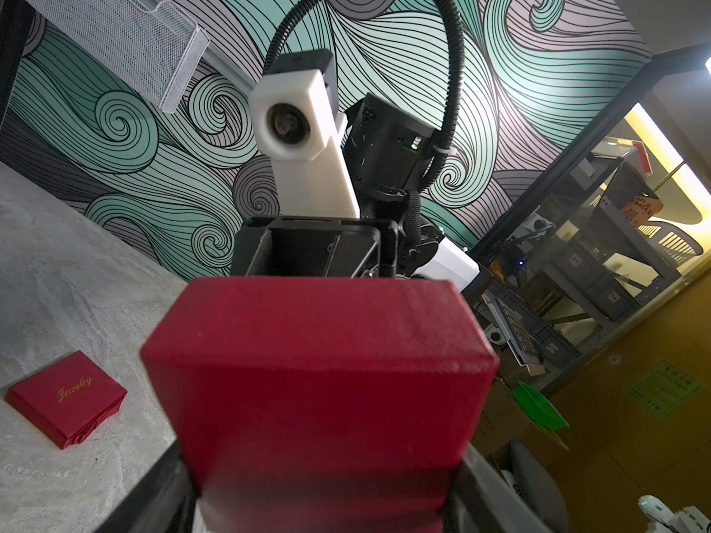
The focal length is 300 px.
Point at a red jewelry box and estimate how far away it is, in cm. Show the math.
Location: (71, 396)
Endpoints: (39, 372), (99, 424)
Size in pixels = √((99 - 39)² + (424 - 372)²) = 79 px
Actual size ≈ 9.2 cm
Depth = focal length × actual size / size in pixels = 300 × 9.2 / 79 = 34.9 cm
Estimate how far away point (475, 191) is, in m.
0.687
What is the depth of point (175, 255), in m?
0.750
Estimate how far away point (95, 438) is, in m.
0.368
